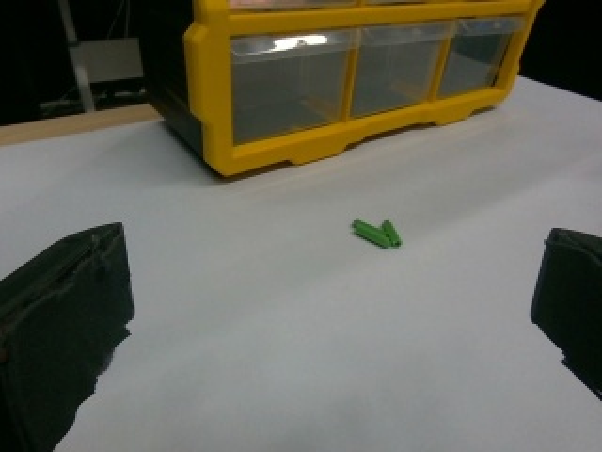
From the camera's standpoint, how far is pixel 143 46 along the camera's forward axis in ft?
1.16

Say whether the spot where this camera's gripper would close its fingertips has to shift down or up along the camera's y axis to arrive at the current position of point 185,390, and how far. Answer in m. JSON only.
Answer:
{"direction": "down", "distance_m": 0.067}

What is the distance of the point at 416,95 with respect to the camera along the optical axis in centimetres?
42.0

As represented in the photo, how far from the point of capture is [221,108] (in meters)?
0.28

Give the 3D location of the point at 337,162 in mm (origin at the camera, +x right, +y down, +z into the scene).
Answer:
(32, -56, 366)

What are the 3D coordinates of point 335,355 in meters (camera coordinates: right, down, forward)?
(0.017, 0.065, 0.207)

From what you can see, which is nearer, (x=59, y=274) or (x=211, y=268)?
(x=59, y=274)

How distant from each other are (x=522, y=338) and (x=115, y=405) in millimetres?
210

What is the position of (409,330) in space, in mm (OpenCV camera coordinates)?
(59, 57, 224)

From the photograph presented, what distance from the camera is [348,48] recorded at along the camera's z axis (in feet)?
1.06

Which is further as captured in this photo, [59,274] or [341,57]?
[341,57]

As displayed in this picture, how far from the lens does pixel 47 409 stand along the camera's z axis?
6.5 cm

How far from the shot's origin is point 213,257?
0.838ft

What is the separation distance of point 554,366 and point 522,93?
18.30 inches

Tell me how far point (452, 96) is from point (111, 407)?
43.7 centimetres

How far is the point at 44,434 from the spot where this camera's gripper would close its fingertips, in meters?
0.07

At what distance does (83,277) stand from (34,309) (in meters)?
0.01

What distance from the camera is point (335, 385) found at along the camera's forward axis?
0.19 metres

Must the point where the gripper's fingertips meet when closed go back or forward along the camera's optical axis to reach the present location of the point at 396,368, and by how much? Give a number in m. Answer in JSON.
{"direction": "forward", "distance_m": 0.090}

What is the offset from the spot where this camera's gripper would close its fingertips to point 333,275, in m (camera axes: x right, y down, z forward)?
(0.013, 0.023, 0.138)

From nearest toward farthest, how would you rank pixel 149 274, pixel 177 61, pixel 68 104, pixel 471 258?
pixel 149 274, pixel 471 258, pixel 177 61, pixel 68 104

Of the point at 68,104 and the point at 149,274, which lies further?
the point at 68,104

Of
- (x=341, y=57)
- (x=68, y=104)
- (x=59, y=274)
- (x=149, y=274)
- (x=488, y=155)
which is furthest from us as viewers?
(x=68, y=104)

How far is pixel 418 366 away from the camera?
0.21m

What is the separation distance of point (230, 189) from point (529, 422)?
0.779 ft

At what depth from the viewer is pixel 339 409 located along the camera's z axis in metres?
0.18

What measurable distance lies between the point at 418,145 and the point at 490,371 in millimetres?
253
